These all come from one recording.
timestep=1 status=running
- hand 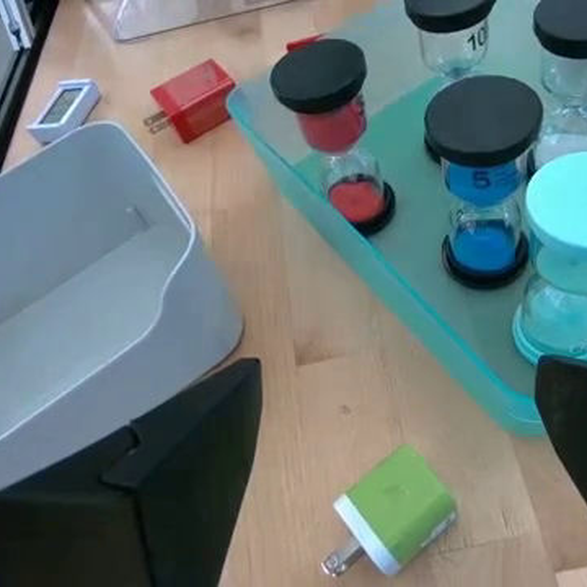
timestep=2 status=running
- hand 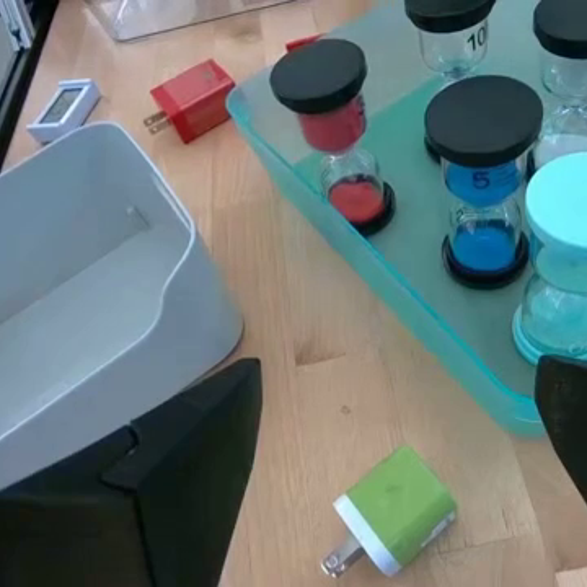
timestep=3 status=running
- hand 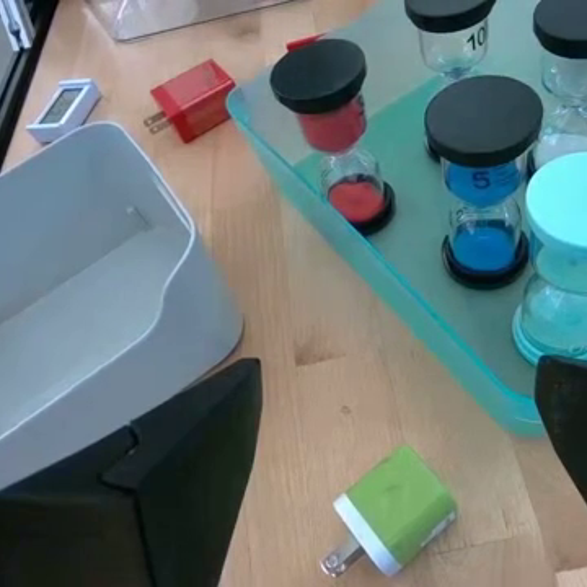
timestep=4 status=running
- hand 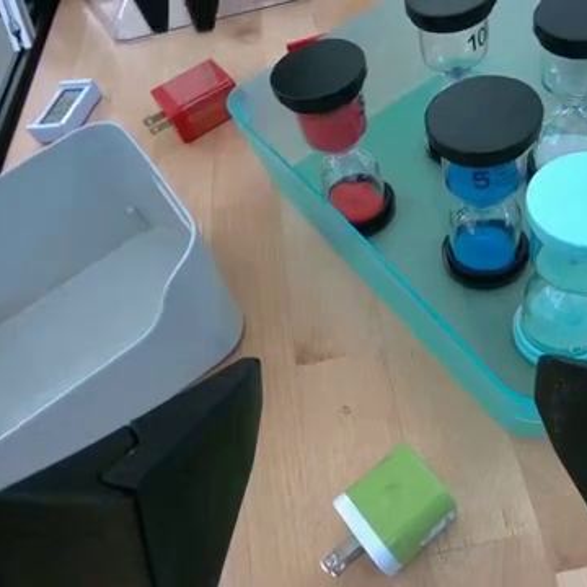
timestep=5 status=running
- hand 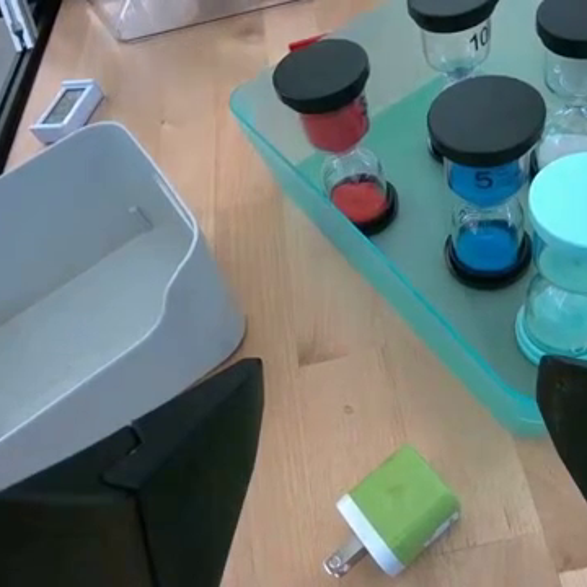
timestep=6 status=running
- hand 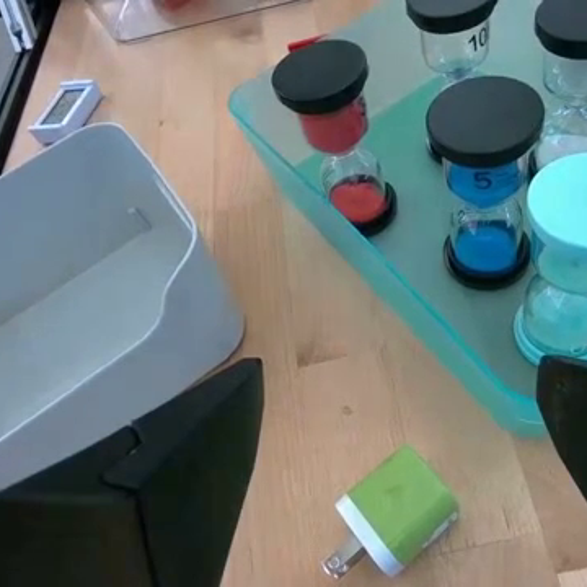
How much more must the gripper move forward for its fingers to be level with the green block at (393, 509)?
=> 6.4 centimetres.
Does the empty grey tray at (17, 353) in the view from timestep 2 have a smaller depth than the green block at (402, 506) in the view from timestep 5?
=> Nope.
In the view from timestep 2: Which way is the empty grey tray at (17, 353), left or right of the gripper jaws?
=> Left.
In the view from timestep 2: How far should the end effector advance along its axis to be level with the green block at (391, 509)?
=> 6.3 centimetres.
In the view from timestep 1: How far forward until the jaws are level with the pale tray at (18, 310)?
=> 21.6 centimetres.
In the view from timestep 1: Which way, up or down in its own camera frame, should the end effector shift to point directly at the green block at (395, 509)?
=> Down.
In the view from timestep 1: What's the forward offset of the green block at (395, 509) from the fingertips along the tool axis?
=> 6.2 centimetres.
